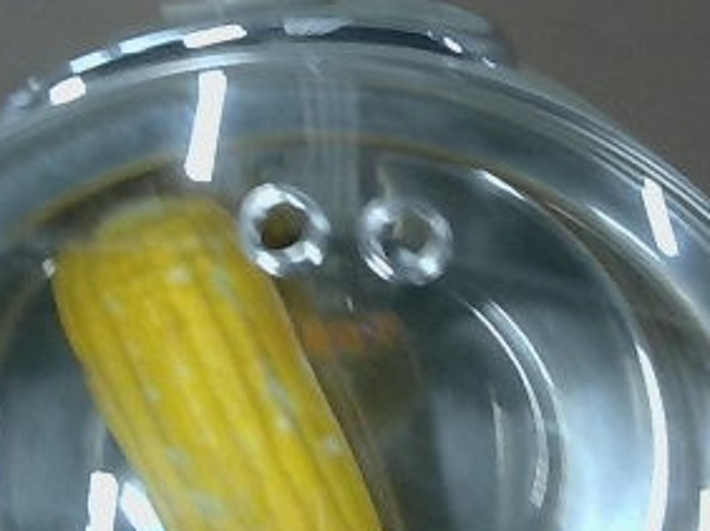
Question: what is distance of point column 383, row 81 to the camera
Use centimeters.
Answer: 24.4cm

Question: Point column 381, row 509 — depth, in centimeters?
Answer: 28.2cm

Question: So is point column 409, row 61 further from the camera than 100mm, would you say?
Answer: yes

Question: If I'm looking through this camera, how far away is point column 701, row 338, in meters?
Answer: 0.259m

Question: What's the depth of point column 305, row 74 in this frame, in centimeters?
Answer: 24.4cm

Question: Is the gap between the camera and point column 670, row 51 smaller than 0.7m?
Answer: yes

